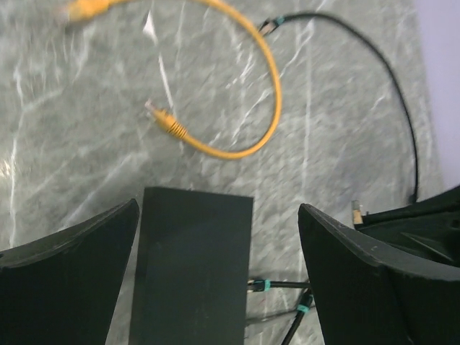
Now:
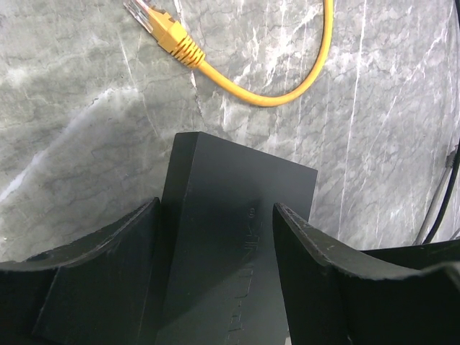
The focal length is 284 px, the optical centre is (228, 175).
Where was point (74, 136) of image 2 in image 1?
[110, 182]
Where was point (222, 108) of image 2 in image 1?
[201, 162]
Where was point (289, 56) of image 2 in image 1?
[249, 124]
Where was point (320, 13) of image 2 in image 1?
[271, 93]
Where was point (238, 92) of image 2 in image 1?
[210, 151]
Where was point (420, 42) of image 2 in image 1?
[364, 101]
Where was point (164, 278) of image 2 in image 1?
moved
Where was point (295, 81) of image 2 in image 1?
[254, 140]
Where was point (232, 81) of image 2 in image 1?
[207, 144]
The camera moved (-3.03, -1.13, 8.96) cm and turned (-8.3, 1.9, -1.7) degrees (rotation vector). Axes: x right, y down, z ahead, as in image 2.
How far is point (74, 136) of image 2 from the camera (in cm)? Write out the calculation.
Same point in image 1: (110, 182)
Lens distortion: small
Without the rotation = (110, 182) rotated by (8.3, -1.9, 1.7) degrees = (98, 137)
Shift in x = 98 − 74 = 24 px
Pixels from centre = 98 − 228 = -130 px
Depth = (focal length × move right − pixels from centre × move ahead) ÷ shift = (284 × (-3.03) − (-130) × 8.96) ÷ 24 = (-860.52 − (-1164.8)) ÷ 24 = 304.28 ÷ 24 = 12.7 cm
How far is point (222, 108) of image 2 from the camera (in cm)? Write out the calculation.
Same point in image 1: (201, 162)
Lens distortion: small
Without the rotation = (201, 162) rotated by (8.3, -1.9, 1.7) degrees = (192, 119)
Shift in x = 192 − 222 = -30 px
Pixels from centre = 192 − 228 = -36 px
Depth = (focal length × move right − pixels from centre × move ahead) ÷ shift = (284 × (-3.03) − (-36) × 8.96) ÷ (-30) = (-860.52 − (-322.56)) ÷ (-30) = -537.96 ÷ (-30) = 17.9 cm
